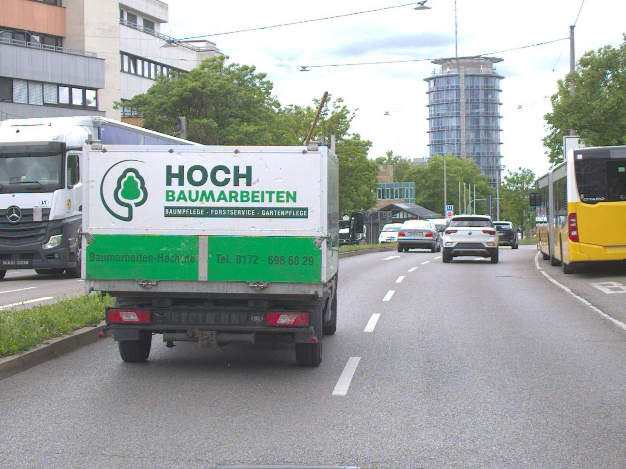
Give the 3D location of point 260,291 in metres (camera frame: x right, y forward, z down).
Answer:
(-0.44, 11.25, 0.48)

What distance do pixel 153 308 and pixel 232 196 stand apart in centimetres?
130

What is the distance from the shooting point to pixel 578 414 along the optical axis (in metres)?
10.4

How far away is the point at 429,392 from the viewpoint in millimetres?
11531

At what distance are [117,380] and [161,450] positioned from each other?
3280 millimetres

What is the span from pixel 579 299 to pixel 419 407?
45.5 ft

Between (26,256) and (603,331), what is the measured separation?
58.5 feet

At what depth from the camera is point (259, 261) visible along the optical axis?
11.2 metres

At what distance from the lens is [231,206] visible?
11.2m

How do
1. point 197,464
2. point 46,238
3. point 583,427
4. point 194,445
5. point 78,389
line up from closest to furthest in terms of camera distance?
point 197,464, point 194,445, point 583,427, point 78,389, point 46,238

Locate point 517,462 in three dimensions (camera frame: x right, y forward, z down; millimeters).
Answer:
(1285, 8478, 1426)

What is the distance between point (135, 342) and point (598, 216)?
20.9m

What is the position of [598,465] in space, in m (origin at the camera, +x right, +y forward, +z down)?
(1.77, 8.34, 1.42)

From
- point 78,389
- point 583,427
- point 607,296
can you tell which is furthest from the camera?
point 607,296

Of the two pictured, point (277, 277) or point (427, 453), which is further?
point (277, 277)

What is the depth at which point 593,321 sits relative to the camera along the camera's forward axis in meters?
19.3

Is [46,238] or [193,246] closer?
[193,246]

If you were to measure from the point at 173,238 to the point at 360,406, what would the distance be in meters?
2.14

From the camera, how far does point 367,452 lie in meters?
8.72

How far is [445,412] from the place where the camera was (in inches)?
411

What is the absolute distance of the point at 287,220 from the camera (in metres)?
11.2

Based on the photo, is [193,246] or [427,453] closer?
[427,453]

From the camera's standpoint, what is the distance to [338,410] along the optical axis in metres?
10.3
